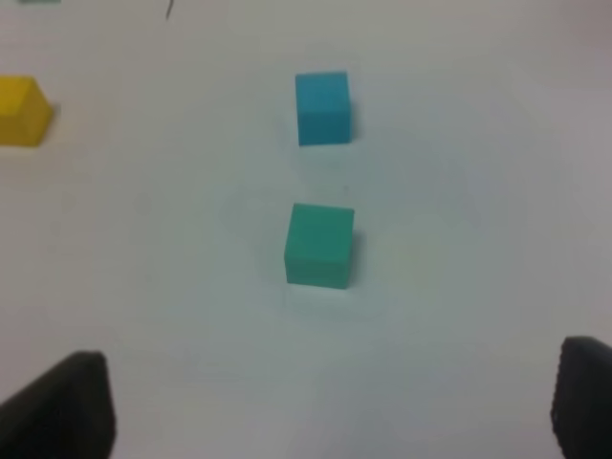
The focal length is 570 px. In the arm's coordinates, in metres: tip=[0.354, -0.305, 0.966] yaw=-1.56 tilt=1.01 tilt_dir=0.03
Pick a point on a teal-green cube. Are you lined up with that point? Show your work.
Teal-green cube: pixel (319, 238)
Spot straight below the gripper: below the image
Offset right in the image: about 0.000 m
Offset up in the image: about 0.159 m
Image right, in the arm's axes = (cos(yaw), sin(yaw)) = (cos(-1.56), sin(-1.56)) = (0.011, -1.000)
Image up, in the arm's axes = (-sin(yaw), cos(yaw)) = (1.000, 0.011)
Move = offset right * image right + offset up * image up = 0.000 * (0.011, -1.000) + 0.159 * (1.000, 0.011) = (0.159, 0.002) m
New position = tip + move = (0.354, -0.305) + (0.159, 0.002) = (0.513, -0.303) m
Length of the move = sqrt(0.159^2 + 0.002^2) = 0.159 m
Lined up (within 0.02 m)? 0.159 >= 0.02, so no
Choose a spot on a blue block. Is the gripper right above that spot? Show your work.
Blue block: pixel (321, 93)
Spot straight below the gripper: below the image
Offset right in the image: about 0.004 m
Offset up in the image: about 0.285 m
Image right, in the arm's axes = (cos(yaw), sin(yaw)) = (cos(-1.56), sin(-1.56)) = (0.011, -1.000)
Image up, in the arm's axes = (-sin(yaw), cos(yaw)) = (1.000, 0.011)
Move = offset right * image right + offset up * image up = 0.004 * (0.011, -1.000) + 0.285 * (1.000, 0.011) = (0.285, -0.001) m
New position = tip + move = (0.354, -0.305) + (0.285, -0.001) = (0.639, -0.306) m
Length of the move = sqrt(0.285^2 + (-0.001)^2) = 0.285 m
Lined up (within 0.02 m)? 0.285 >= 0.02, so no
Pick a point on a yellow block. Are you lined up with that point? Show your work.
Yellow block: pixel (26, 114)
Spot straight below the gripper: below the image
Offset right in the image: about -0.218 m
Offset up in the image: about 0.284 m
Image right, in the arm's axes = (cos(yaw), sin(yaw)) = (cos(-1.56), sin(-1.56)) = (0.011, -1.000)
Image up, in the arm's axes = (-sin(yaw), cos(yaw)) = (1.000, 0.011)
Move = offset right * image right + offset up * image up = -0.218 * (0.011, -1.000) + 0.284 * (1.000, 0.011) = (0.282, 0.221) m
New position = tip + move = (0.354, -0.305) + (0.282, 0.221) = (0.636, -0.084) m
Length of the move = sqrt(0.282^2 + 0.221^2) = 0.358 m
Lined up (within 0.02 m)? 0.358 >= 0.02, so no
